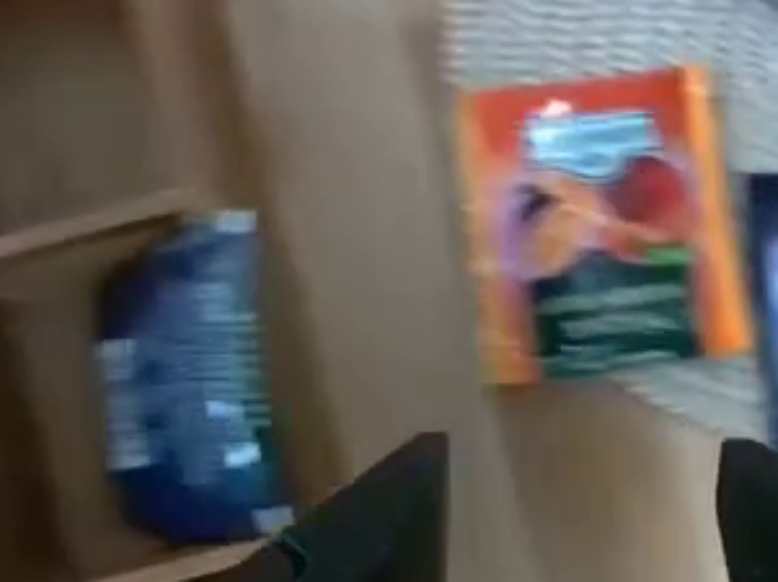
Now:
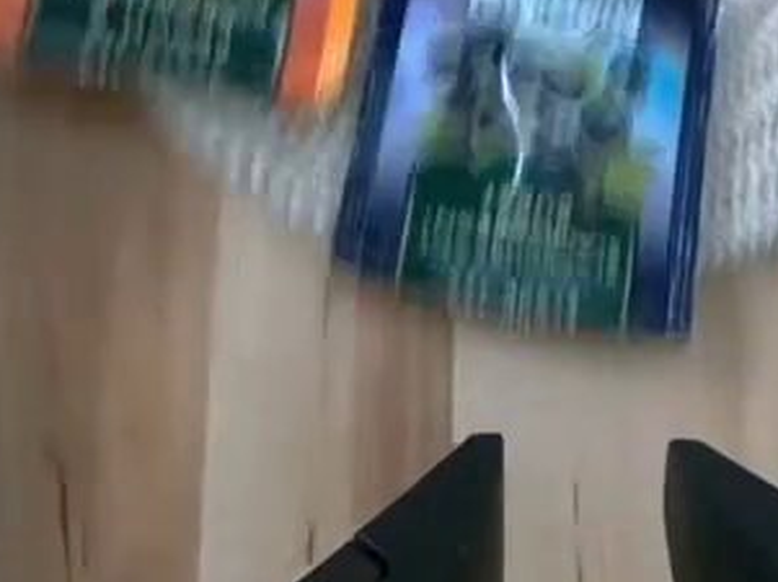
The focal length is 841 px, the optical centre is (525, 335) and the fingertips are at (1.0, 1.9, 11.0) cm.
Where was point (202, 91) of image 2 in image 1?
[651, 372]
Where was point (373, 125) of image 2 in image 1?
[771, 358]
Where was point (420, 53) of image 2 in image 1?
out of view
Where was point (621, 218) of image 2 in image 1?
out of view
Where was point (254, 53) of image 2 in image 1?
[677, 333]
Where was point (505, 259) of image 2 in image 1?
out of view
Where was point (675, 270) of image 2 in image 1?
out of view
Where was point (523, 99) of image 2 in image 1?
out of view
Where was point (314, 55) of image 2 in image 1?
[718, 321]
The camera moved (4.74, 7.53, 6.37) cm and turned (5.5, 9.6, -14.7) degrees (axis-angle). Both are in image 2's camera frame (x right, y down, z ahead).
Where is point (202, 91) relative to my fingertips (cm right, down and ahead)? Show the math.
Match in image 1: (651, 372)
Lens distortion: small
Without the rotation = (651, 372) rotated by (-5.5, -9.6, 14.7) degrees = (487, 465)
Parallax in y = 465 - 91 = 374 px
Pixels from centre = 465 - 335 = 130 px
Depth = (focal length * move down - pixels from centre * move ahead) / parallax = (841 * 7.53 - 130 * 6.37) / 374 = (6332.73 - 828.1) / 374 = 5504.63 / 374 = 14.7 cm
Right of the camera = (x - centre x) * depth / focal length = (202 - 525) * 14.7 / 841 = -5.6 cm
Down from the camera = (y - centre y) * depth / focal length = (91 - 335) * 14.7 / 841 = -4.3 cm
Offset = (right, down, depth) - fingertips = (-5.6, -4.3, 14.7) - (1.0, 1.9, 11.0) = (-6.6, -6.2, 3.7) cm
Between the fingers? no
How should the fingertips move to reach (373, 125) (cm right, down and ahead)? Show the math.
Match in image 1: (771, 358)
Lens distortion: small
Without the rotation = (771, 358) rotated by (-5.5, -9.6, 14.7) degrees = (603, 479)
Parallax in y = 479 - 125 = 354 px
Pixels from centre = 479 - 335 = 144 px
Depth = (focal length * move down - pixels from centre * move ahead) / parallax = (841 * 7.53 - 144 * 6.37) / 354 = (6332.73 - 917.28) / 354 = 5415.45 / 354 = 15.3 cm
Right of the camera = (x - centre x) * depth / focal length = (373 - 525) * 15.3 / 841 = -2.8 cm
Down from the camera = (y - centre y) * depth / focal length = (125 - 335) * 15.3 / 841 = -3.8 cm
Offset = (right, down, depth) - fingertips = (-2.8, -3.8, 15.3) - (1.0, 1.9, 11.0) = (-3.8, -5.7, 4.3) cm
Between the fingers? no
